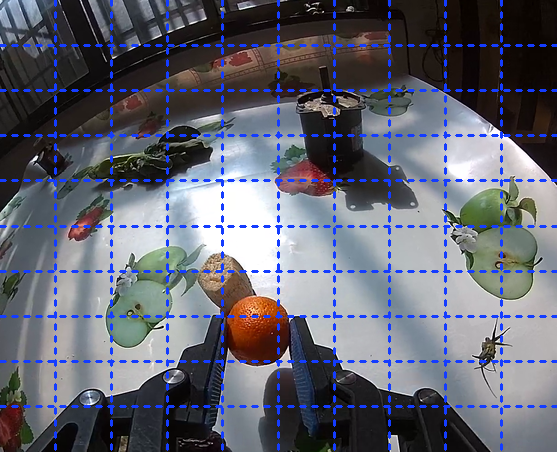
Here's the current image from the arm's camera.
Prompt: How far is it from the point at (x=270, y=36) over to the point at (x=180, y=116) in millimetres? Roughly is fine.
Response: The actual distance between the point at (x=270, y=36) and the point at (x=180, y=116) is close to 723 mm.

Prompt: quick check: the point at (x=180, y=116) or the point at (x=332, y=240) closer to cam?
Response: When the point at (x=180, y=116) and the point at (x=332, y=240) are compared by distance to the camera, the closer is the point at (x=332, y=240).

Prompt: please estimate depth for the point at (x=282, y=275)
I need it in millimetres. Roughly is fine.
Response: The range from the camera to the point at (x=282, y=275) is 181 mm.

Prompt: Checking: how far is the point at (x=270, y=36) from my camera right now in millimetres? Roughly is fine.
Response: The depth at the point at (x=270, y=36) is 918 mm.

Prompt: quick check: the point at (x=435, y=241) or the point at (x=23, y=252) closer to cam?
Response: Checking the point at (x=435, y=241) against the point at (x=23, y=252), the one with less depth is the point at (x=435, y=241).

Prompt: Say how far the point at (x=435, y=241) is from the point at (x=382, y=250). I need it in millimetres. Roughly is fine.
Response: Going straight from the point at (x=435, y=241) to the point at (x=382, y=250) covers 41 mm.

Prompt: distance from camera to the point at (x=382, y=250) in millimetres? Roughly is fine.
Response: The point at (x=382, y=250) sits 179 mm from the camera.

